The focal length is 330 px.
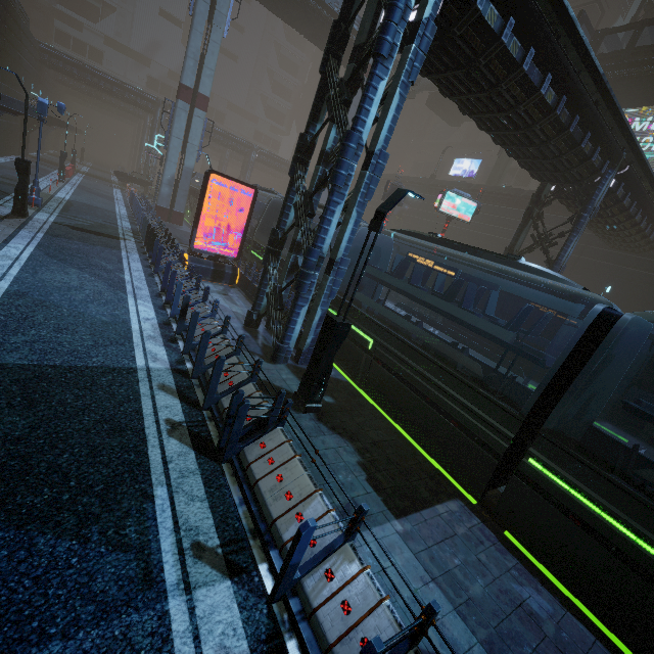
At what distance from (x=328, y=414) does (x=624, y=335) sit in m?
6.36

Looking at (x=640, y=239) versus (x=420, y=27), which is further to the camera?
(x=640, y=239)

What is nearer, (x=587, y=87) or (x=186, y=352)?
(x=186, y=352)

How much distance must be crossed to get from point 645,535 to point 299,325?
816 centimetres

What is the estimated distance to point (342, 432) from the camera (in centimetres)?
791

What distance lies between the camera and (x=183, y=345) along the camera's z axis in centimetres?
906

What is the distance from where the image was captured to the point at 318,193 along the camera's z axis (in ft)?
36.5

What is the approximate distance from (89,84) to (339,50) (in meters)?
48.8

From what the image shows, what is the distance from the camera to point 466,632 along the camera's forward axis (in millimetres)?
4496

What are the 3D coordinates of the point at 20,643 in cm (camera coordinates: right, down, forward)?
(-280, 289, 299)

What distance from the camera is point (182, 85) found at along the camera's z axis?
24188mm

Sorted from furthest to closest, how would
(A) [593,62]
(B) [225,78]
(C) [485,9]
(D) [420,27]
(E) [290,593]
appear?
(B) [225,78], (A) [593,62], (C) [485,9], (D) [420,27], (E) [290,593]

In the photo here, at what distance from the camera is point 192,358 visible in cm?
835

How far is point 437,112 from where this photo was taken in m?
43.0

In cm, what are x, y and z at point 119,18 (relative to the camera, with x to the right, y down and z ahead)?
(-4237, -6277, 6662)

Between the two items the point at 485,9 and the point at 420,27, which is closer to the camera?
the point at 420,27

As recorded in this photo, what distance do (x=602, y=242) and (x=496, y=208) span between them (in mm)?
10023

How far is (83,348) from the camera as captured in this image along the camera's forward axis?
7410mm

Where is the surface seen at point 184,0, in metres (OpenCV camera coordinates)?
(-30.68, -70.27, 70.38)

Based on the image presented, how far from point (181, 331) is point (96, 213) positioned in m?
17.9

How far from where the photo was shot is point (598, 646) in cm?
499

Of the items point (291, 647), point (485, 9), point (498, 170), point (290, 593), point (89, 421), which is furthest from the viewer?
point (498, 170)

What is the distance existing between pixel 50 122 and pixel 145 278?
3728cm
